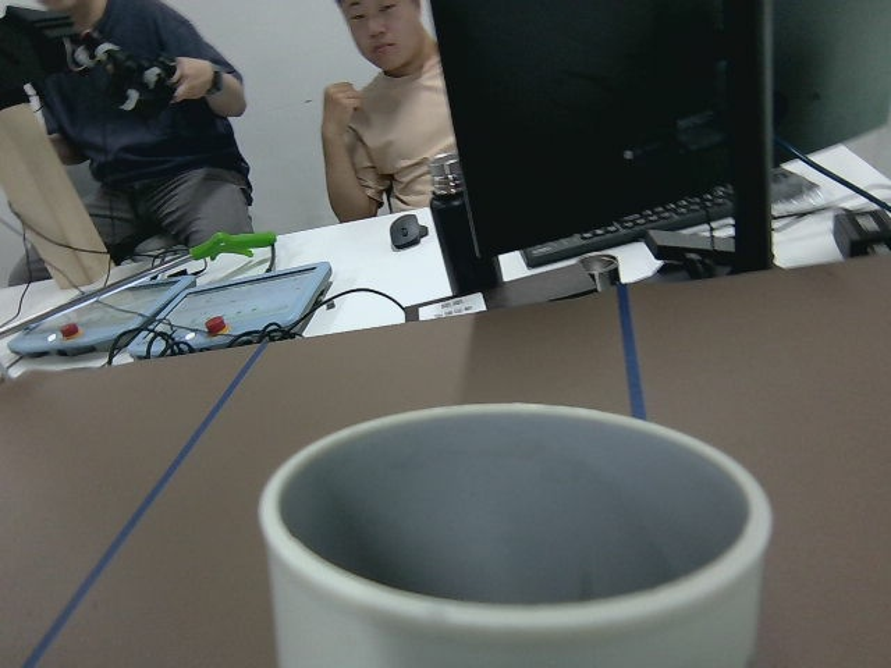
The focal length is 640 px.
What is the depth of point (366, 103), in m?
1.574
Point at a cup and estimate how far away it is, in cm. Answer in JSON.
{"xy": [483, 535], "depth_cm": 13.7}
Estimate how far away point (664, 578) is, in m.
0.125
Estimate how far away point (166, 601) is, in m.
0.431
